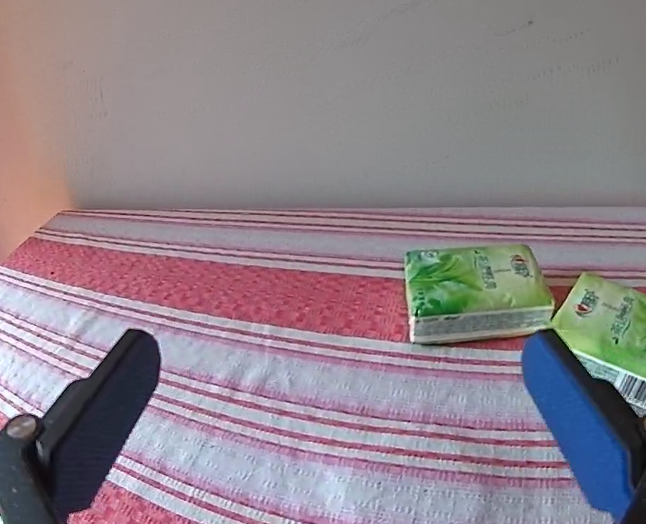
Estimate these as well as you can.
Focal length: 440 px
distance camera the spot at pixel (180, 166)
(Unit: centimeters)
about 36.5 centimeters
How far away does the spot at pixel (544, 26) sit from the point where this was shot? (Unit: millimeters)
about 229 millimeters
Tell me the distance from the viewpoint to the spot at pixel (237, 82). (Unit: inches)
about 12.1 inches
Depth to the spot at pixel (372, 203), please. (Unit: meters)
about 0.339 meters
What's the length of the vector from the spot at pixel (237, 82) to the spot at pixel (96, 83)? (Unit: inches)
about 5.9 inches
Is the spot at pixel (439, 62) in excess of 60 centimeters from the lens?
no
